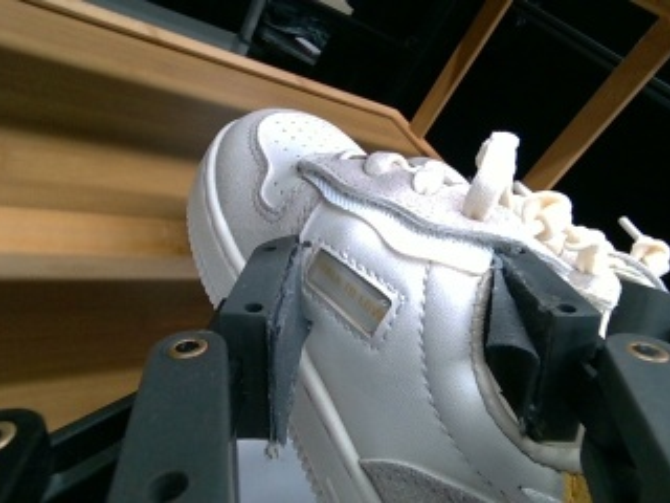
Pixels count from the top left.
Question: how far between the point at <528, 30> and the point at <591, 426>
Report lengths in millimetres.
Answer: About 1456 millimeters.

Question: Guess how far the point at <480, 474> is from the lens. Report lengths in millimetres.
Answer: About 81 millimeters.

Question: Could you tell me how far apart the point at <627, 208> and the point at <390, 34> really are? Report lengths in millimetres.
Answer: About 933 millimeters.

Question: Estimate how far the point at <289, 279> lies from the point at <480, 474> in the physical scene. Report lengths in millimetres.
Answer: About 50 millimeters.

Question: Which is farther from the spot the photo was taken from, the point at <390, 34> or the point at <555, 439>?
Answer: The point at <390, 34>.

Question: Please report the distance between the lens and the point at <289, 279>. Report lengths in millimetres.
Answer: About 91 millimeters.

